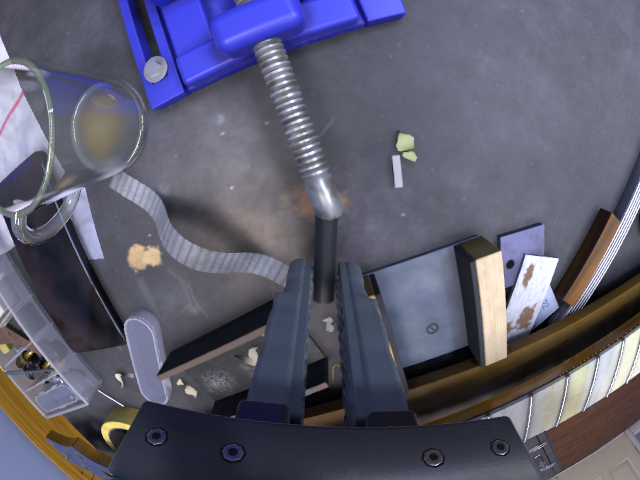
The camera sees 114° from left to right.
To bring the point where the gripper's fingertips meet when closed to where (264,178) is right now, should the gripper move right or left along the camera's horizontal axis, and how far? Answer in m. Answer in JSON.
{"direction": "left", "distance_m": 0.033}

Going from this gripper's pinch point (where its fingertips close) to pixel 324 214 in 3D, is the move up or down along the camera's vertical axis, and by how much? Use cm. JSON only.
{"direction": "up", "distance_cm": 3.0}

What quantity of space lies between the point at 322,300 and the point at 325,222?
0.04 meters

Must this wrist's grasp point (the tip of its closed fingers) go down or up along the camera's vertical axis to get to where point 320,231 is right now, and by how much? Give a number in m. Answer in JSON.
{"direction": "up", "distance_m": 0.022}

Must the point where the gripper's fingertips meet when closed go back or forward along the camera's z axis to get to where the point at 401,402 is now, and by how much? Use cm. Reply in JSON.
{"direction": "back", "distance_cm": 9.2}

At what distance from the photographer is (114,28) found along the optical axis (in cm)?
14.0

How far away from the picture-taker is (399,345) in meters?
0.21

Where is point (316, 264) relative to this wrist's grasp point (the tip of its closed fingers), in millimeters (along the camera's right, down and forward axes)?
(-4, -7, -13)

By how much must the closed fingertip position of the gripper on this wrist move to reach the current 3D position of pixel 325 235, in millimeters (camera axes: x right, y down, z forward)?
(0, -20, -19)

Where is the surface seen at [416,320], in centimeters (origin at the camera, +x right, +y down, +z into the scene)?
(6.3, 5.3, 20.1)

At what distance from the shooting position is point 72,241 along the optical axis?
0.587 feet

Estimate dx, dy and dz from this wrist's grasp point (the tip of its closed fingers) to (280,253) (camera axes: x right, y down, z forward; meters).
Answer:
(-0.025, -0.010, 0.022)

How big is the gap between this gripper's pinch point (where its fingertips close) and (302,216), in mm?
37

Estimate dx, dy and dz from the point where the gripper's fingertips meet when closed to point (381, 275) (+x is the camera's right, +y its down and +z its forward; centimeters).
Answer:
(3.5, 0.3, 2.2)

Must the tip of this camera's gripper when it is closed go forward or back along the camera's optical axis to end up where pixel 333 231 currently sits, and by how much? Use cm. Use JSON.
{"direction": "back", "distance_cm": 1.8}

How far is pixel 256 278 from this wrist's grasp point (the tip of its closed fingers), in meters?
0.05

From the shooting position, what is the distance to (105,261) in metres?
0.19

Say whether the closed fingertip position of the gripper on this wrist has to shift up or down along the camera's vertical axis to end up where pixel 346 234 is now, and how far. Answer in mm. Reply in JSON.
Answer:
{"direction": "up", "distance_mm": 21}
